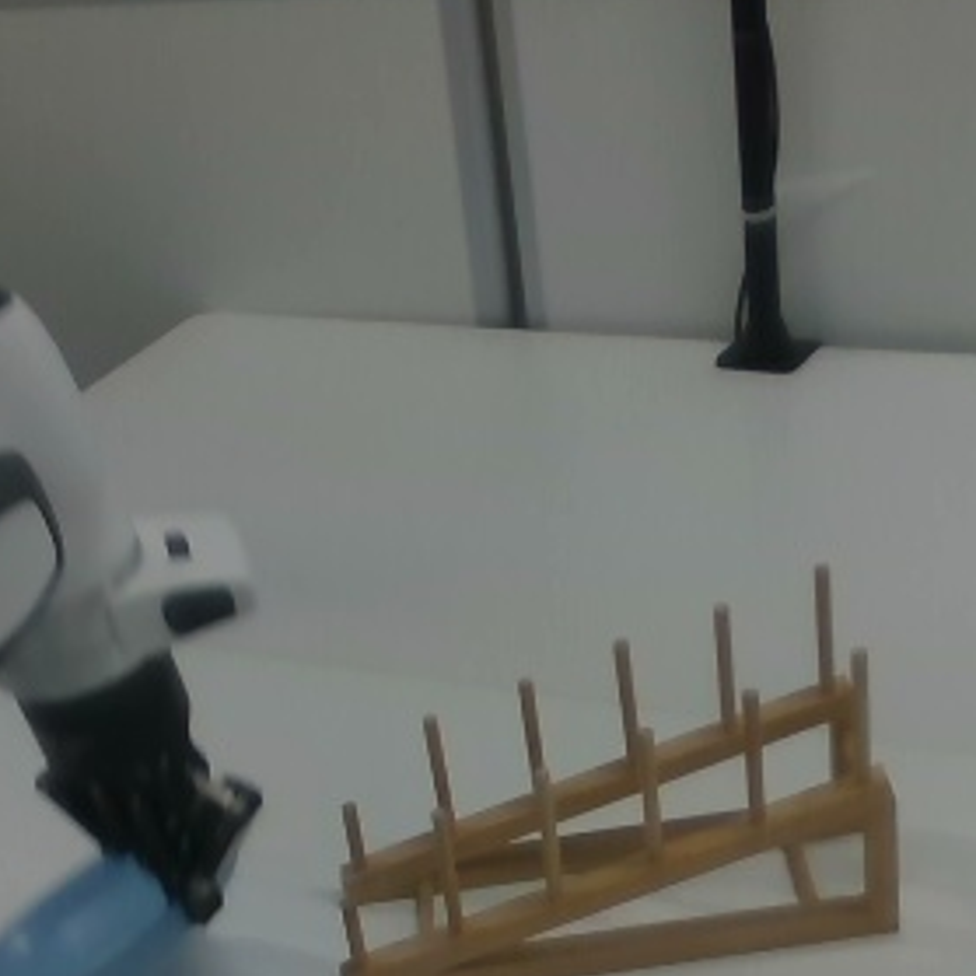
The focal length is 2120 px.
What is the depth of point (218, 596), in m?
0.940
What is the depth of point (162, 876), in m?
1.065
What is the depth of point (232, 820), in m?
0.997
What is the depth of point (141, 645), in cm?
93.9
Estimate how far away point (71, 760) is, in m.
0.976
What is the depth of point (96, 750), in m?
0.968
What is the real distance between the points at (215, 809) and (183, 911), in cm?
9.4
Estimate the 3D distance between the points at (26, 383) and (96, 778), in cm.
20.0
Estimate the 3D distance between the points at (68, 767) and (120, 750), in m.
0.029
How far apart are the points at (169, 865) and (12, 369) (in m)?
0.286
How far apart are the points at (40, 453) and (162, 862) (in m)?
0.250
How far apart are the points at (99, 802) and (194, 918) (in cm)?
8.6
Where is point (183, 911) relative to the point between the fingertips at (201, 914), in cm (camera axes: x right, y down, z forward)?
-0.8, -0.2, -1.1
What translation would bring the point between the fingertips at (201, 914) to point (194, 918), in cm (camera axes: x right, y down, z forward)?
-0.2, 0.1, -1.6
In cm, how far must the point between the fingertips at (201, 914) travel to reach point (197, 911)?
1.7
